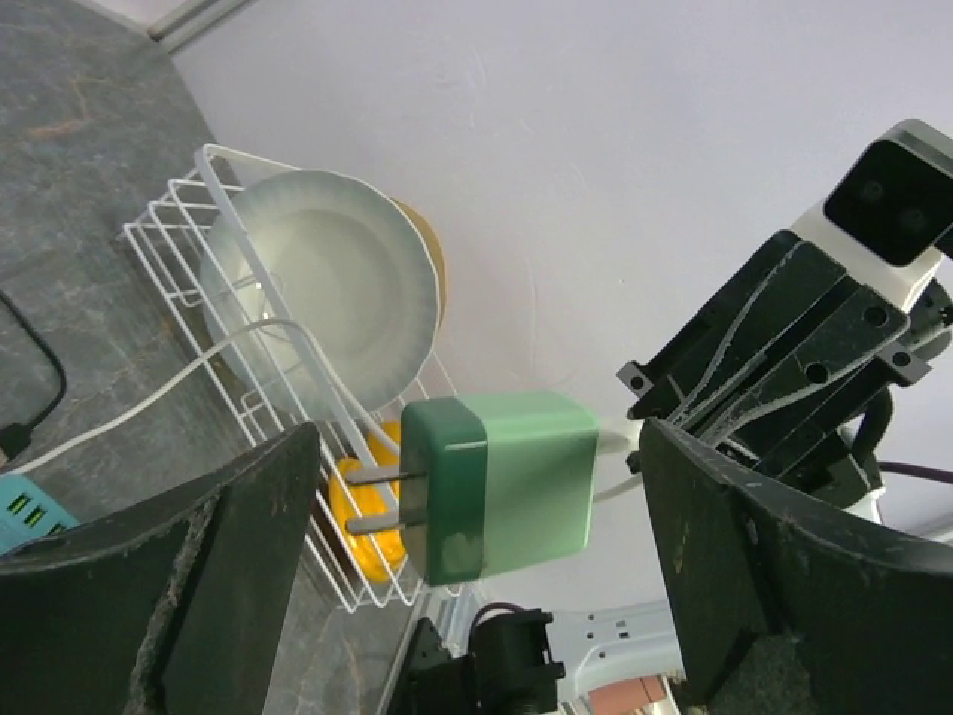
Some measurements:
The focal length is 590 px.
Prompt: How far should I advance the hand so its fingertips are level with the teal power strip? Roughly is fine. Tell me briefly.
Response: Approx. 4cm.

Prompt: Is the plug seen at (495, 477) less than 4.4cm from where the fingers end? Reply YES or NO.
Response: YES

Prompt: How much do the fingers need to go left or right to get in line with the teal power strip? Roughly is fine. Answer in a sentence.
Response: My estimate is 22cm left.

